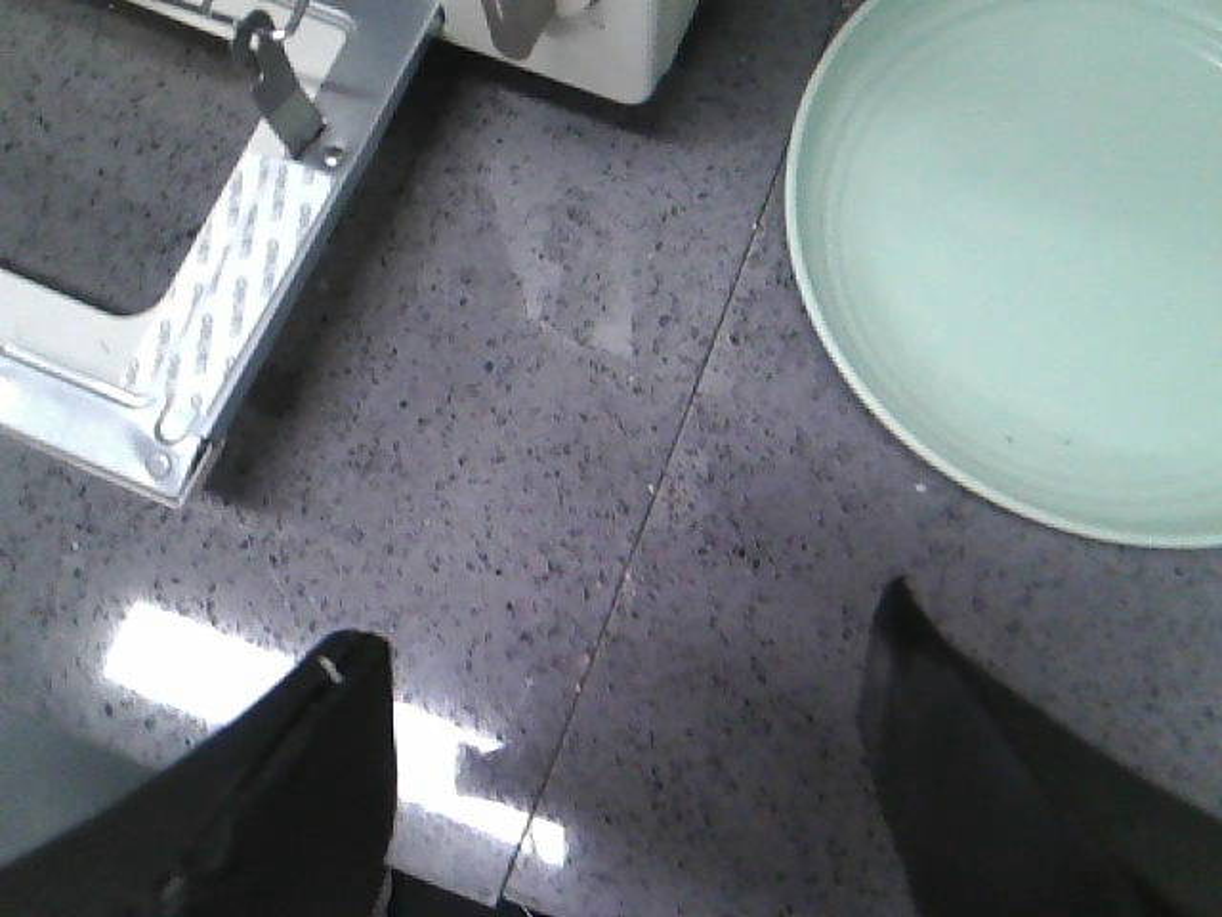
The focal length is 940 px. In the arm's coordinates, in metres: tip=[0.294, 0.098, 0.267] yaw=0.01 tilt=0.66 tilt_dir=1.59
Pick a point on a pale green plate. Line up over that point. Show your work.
Pale green plate: at (1003, 201)
Going straight down, the gripper lands at: (630, 714)
Gap right in the image ≈ 0.121 m
Gap up in the image ≈ 0.152 m
Image right, in the arm's axes = (cos(yaw), sin(yaw)) = (cos(0.01), sin(0.01)) = (1.000, 0.010)
Image up, in the arm's axes = (-sin(yaw), cos(yaw)) = (-0.010, 1.000)
Move = gap right × image right + gap up × image up = 0.121 × (1.000, 0.010) + 0.152 × (-0.010, 1.000) = (0.119, 0.153) m
Target = tip + move = (0.294, 0.098) + (0.119, 0.153) = (0.413, 0.251) m
Length of the move = √(0.119² + 0.153²) = 0.194 m
Lined up before moving (within 0.02 m)? 0.194 ≥ 0.02, so no
